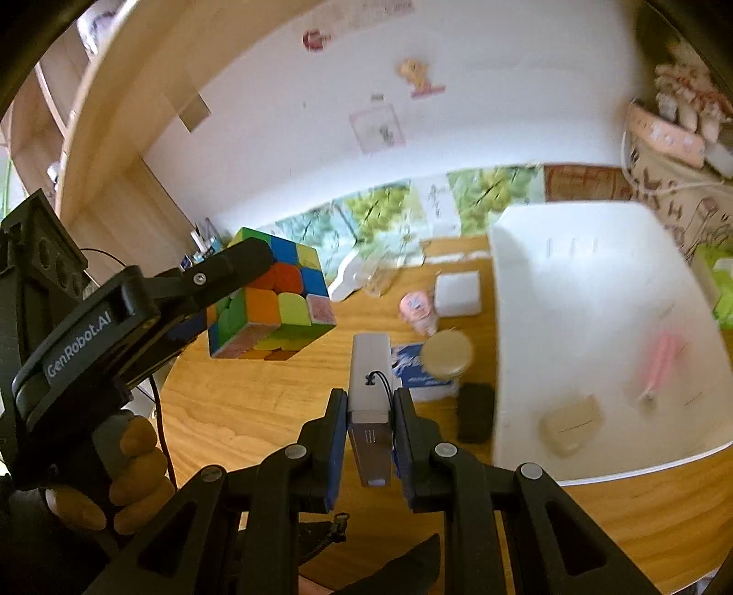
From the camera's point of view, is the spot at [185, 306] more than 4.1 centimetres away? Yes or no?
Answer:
yes
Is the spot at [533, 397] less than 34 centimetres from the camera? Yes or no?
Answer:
yes
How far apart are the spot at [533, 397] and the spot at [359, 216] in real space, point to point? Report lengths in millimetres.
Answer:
Best guess: 420 millimetres.
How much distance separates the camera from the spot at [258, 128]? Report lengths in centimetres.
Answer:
The depth is 38.2 centimetres.
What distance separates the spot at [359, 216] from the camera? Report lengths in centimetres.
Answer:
I'd estimate 50.3 centimetres.
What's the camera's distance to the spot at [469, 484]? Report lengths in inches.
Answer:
2.4 inches, roughly.
